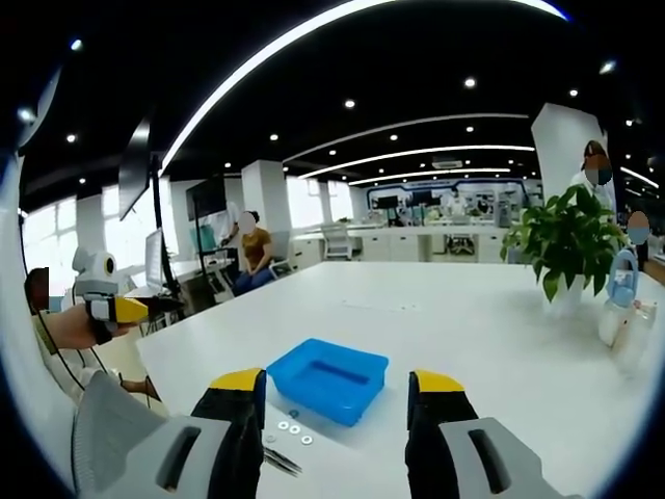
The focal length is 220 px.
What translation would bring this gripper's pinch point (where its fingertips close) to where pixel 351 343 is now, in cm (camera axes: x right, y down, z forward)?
(3.2, 11.4, 34.2)

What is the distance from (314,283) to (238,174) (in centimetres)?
467.5

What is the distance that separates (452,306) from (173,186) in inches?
193.61

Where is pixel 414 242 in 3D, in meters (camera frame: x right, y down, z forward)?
(0.965, -0.268, 2.581)

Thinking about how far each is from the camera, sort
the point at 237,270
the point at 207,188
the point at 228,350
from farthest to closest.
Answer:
the point at 237,270, the point at 207,188, the point at 228,350

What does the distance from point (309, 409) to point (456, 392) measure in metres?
0.289

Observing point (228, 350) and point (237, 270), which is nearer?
point (228, 350)

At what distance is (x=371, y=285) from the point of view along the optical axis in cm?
84.5

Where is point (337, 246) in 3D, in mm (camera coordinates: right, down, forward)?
(22, -259, 3227)

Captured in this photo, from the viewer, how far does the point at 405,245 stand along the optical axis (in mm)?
2647

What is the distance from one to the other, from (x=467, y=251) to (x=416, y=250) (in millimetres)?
2444

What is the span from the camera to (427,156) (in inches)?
186.86

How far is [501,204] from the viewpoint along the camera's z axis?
2.331 m

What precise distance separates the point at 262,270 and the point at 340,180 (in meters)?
4.003

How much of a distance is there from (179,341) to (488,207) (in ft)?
21.474

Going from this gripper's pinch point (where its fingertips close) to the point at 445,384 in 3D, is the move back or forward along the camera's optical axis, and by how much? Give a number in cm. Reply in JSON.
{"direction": "back", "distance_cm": 4.7}

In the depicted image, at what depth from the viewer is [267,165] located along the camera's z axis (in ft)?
13.179

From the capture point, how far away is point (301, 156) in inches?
177.63

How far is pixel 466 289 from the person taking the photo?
65.8 cm

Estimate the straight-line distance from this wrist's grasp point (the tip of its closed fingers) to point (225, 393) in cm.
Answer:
7.3

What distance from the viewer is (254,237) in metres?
2.289

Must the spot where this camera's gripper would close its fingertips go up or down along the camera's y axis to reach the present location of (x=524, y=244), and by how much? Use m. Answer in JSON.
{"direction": "up", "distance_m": 0.115}

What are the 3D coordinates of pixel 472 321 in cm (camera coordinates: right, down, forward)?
(34.1, 14.3, 46.0)

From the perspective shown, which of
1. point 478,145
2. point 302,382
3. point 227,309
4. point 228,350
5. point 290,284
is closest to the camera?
point 302,382

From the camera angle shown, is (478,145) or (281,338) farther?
(478,145)

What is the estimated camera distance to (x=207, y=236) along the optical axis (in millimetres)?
1787

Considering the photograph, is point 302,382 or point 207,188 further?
point 207,188
